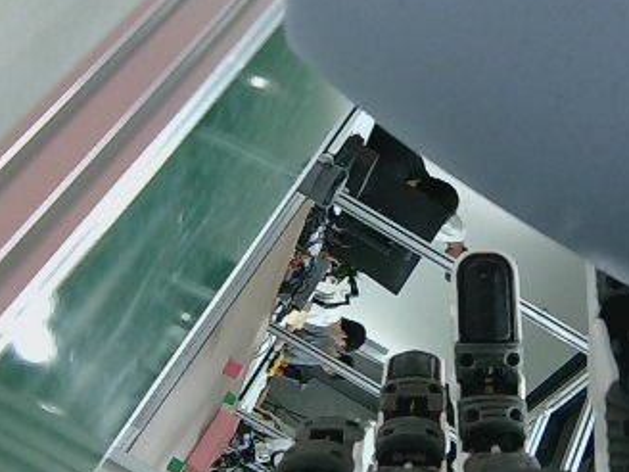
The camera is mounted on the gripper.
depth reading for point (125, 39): 33.5 cm
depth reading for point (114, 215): 32.1 cm
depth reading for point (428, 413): 22.3 cm
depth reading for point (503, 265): 23.0 cm
